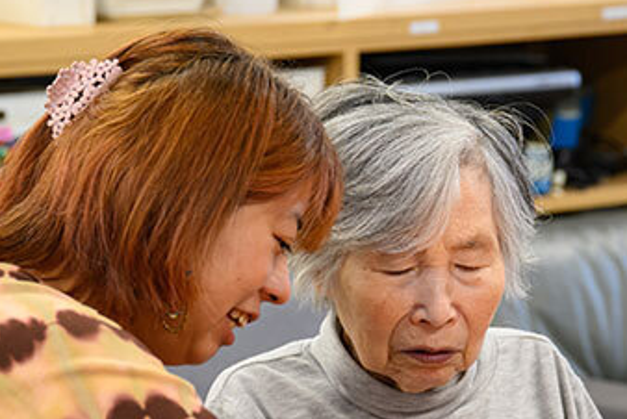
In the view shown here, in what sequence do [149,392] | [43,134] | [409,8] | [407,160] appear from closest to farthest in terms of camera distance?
[149,392], [43,134], [407,160], [409,8]

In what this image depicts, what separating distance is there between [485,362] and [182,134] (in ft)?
1.97

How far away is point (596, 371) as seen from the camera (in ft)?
11.2

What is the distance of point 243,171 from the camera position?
1.44 metres

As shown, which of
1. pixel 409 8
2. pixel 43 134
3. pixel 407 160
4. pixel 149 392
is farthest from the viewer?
pixel 409 8

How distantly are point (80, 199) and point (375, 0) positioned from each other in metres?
2.08

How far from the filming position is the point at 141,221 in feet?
4.58

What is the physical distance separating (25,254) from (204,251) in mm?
142

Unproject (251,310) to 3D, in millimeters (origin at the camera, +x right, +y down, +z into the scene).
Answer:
(-52, 84, 1520)

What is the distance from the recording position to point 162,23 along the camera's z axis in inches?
126

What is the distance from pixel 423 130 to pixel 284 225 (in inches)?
14.5

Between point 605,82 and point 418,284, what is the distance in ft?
7.98

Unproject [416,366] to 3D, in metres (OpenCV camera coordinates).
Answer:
(0.10, 0.16, 1.82)

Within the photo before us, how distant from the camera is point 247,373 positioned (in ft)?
6.18

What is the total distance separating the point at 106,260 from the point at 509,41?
2493mm

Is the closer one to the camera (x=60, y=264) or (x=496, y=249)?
(x=60, y=264)

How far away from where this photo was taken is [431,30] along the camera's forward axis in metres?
3.45

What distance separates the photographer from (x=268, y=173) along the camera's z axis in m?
1.47

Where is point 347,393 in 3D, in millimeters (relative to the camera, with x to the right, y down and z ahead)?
(35, 188, 1862)

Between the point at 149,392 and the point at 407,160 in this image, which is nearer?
the point at 149,392

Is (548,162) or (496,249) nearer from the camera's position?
(496,249)

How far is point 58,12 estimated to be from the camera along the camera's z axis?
3068mm

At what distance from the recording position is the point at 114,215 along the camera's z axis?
1.40 metres
